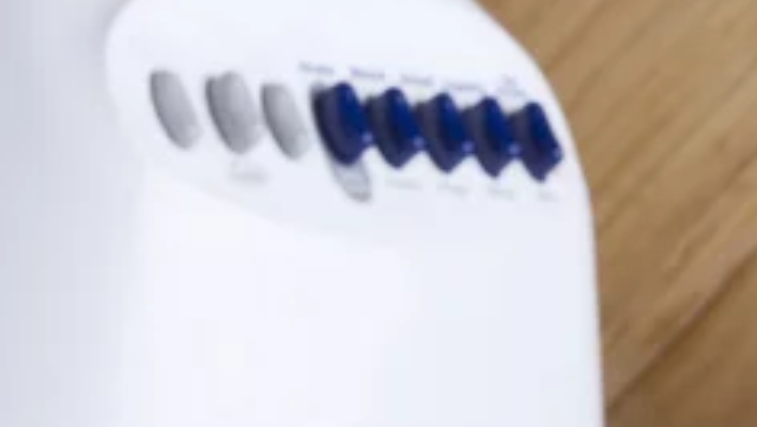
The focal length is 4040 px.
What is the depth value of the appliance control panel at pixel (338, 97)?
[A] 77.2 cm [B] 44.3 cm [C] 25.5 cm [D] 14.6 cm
[A]
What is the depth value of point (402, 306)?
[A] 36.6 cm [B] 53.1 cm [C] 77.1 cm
[C]
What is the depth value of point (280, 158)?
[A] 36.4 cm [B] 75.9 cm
[B]
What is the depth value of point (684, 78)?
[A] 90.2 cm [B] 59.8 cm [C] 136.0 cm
[A]
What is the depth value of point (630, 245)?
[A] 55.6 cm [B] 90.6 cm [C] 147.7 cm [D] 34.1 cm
[B]
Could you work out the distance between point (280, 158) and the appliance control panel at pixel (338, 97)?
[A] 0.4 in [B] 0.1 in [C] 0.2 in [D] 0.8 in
[D]
